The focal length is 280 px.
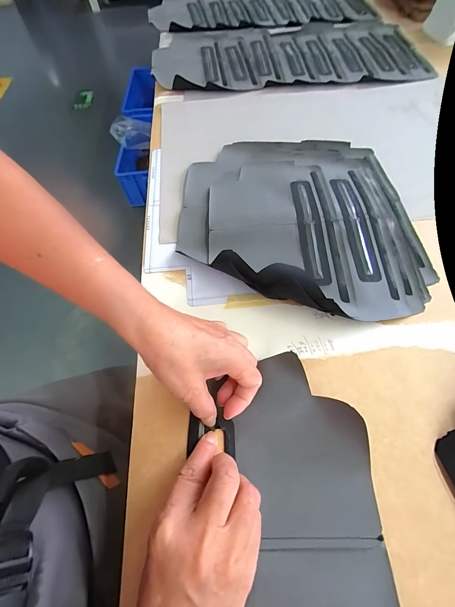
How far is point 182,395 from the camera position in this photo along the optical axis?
9.09 inches

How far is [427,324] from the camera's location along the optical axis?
12.71 inches

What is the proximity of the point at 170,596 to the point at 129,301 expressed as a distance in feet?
0.619

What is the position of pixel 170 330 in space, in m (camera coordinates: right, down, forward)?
(-0.043, 0.020, 0.215)

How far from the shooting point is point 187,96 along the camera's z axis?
1.893 ft

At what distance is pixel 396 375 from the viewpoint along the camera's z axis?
0.296m

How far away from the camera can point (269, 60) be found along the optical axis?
663 millimetres

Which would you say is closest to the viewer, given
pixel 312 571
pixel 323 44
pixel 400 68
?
pixel 312 571

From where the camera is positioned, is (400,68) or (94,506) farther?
(400,68)

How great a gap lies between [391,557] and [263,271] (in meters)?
0.270

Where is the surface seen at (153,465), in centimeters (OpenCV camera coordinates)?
(-6.8, 14.8, 26.1)

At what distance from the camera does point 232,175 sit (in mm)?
450

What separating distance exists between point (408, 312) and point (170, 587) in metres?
0.334

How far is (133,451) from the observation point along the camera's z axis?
0.881 feet

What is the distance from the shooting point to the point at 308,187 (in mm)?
410

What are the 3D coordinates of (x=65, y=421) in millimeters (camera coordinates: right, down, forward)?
(-202, 148, 355)

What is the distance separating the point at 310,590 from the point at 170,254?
0.355 metres

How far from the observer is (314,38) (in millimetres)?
680

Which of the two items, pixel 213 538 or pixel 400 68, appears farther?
pixel 400 68

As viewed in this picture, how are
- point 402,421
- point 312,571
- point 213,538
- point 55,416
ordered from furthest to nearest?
1. point 55,416
2. point 402,421
3. point 312,571
4. point 213,538

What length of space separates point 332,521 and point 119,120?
1.720 metres

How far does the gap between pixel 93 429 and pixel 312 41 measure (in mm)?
923
